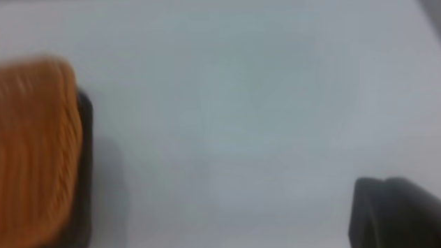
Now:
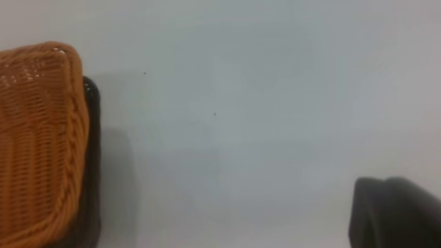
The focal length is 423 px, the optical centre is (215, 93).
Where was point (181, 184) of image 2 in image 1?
[169, 191]
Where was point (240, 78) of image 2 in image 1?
[228, 90]
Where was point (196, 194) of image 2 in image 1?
[184, 202]
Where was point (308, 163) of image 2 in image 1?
[292, 173]
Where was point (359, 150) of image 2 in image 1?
[341, 160]
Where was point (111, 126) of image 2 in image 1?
[104, 136]
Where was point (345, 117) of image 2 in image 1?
[328, 128]
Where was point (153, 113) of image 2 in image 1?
[144, 123]
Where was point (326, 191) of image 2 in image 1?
[308, 199]
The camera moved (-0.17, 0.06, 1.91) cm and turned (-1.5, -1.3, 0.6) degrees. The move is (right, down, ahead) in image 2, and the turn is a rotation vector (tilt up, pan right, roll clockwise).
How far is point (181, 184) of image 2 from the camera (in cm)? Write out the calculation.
Match in image 1: (169, 191)
Lens distortion: small
Without the rotation = (169, 191) rotated by (1.5, 1.3, -0.6) degrees = (180, 180)
Shift in y = 180 - 184 = -4 px, too small to triangulate
Depth by eye: about 42.1 cm
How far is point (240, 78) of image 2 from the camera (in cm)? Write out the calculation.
Match in image 1: (228, 90)
Lens distortion: small
Without the rotation = (228, 90) rotated by (1.5, 1.3, -0.6) degrees = (238, 79)
Shift in x = 238 - 240 = -2 px, too small to triangulate
Depth by eye: about 49.2 cm
